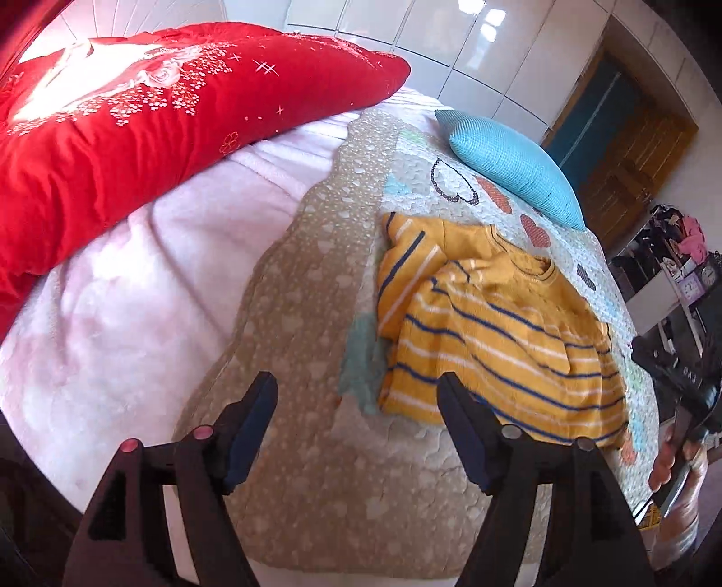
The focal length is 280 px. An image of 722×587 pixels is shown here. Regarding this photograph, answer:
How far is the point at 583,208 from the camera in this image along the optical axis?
2.206 metres

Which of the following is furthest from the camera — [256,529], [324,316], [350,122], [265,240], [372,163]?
[350,122]

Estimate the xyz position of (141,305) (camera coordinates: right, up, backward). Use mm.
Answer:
(-192, -3, -190)

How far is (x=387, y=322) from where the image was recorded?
0.802 feet

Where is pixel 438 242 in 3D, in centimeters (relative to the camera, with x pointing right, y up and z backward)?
(10.3, 7.6, -33.5)

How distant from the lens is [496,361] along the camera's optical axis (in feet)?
0.742

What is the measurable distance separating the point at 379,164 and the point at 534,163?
0.388 meters

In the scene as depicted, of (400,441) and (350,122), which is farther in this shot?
(350,122)

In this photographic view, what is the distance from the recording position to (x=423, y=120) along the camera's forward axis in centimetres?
77.1

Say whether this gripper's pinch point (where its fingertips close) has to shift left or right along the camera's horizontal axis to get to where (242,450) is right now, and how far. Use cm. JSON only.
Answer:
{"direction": "left", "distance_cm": 3.5}

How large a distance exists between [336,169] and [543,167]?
0.500 m

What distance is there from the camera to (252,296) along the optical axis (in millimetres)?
223

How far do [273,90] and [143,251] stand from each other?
10.83 inches

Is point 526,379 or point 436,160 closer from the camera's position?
point 526,379

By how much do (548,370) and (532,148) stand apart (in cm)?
56.8

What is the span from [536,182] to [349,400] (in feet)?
2.046

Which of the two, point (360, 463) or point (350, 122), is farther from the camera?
point (350, 122)

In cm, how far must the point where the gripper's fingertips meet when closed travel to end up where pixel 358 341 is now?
10.5

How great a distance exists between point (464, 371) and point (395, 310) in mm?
82

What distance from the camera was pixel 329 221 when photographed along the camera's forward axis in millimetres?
298

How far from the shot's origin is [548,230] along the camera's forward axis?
20.41 inches

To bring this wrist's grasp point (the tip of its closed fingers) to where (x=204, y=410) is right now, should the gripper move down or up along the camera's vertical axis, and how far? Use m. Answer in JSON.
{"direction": "down", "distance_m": 0.040}

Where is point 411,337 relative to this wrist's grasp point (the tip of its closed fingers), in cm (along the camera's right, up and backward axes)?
(4.2, 0.7, -8.2)

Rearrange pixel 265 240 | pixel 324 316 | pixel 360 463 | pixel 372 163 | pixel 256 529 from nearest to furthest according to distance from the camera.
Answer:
pixel 256 529
pixel 360 463
pixel 324 316
pixel 265 240
pixel 372 163

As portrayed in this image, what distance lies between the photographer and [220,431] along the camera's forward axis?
7.0cm

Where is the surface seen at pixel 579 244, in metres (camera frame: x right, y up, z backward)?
(0.611, 0.157, -0.571)

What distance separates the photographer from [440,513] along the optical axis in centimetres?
16.2
